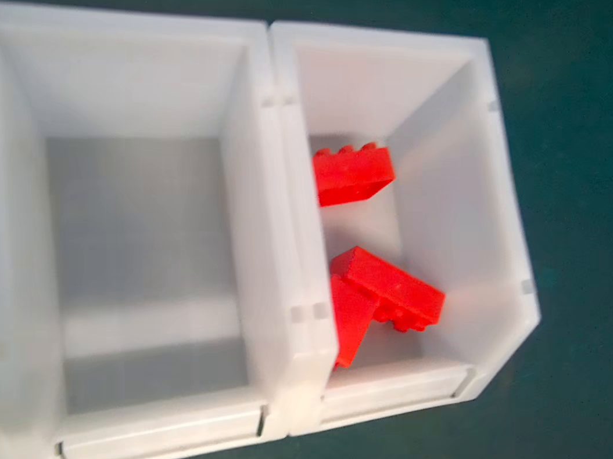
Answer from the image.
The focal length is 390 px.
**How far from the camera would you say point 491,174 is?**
22 centimetres

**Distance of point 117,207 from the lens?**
21 centimetres

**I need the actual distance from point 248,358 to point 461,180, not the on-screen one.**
15 centimetres

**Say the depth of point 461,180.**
23 centimetres

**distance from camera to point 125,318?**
20 centimetres

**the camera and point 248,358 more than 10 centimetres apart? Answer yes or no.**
yes

